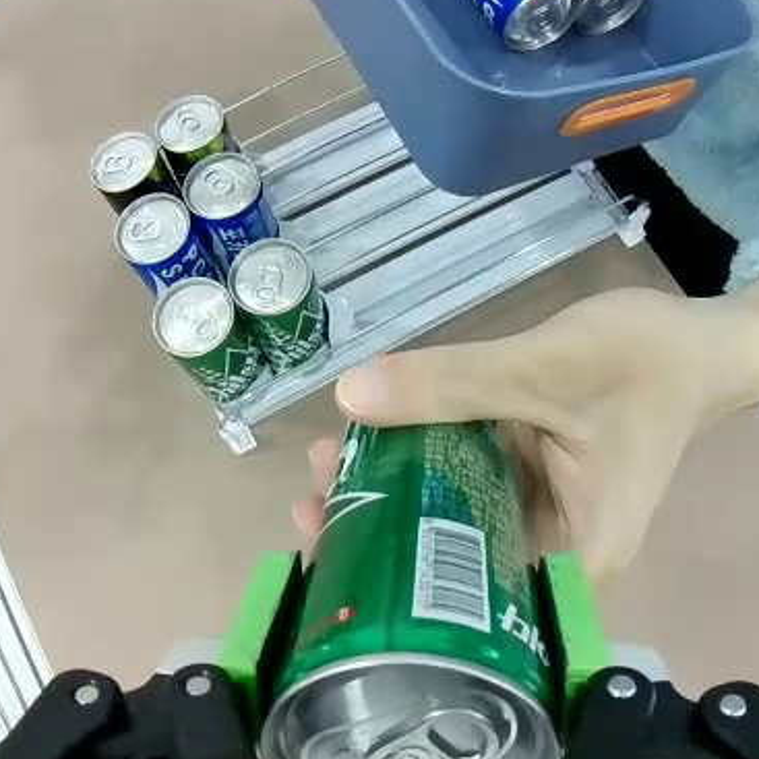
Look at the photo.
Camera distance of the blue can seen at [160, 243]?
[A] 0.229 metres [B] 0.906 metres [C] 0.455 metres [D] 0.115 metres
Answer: C
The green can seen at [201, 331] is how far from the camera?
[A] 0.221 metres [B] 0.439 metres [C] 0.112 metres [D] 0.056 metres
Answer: B
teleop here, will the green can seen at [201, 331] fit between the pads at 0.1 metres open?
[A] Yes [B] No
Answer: A
